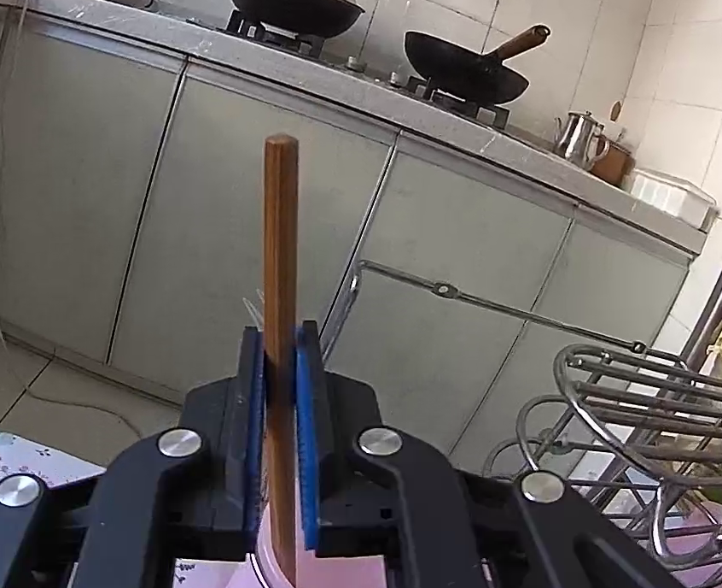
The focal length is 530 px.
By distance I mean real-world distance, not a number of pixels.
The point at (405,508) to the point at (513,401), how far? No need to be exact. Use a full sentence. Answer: As the crow flies, the point at (405,508) to the point at (513,401) is 115cm.
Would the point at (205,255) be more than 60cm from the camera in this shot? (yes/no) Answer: Yes.
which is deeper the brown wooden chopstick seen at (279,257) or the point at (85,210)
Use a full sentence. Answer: Seen from the camera, of the brown wooden chopstick seen at (279,257) and the point at (85,210) the further one is the point at (85,210).
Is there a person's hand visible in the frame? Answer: No, there's no hand in view.
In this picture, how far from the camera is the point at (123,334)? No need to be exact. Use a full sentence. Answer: The point at (123,334) sits 100cm from the camera.
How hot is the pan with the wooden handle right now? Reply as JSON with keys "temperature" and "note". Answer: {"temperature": null, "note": "can't tell the pan's temperature from a photo"}
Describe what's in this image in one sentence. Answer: A black two-jaw gripper with blue pads holds a brown wooden stick upright in a tilted view of a kitchen, with a metal wire rack to the right and pans on a stove along the counter behind.
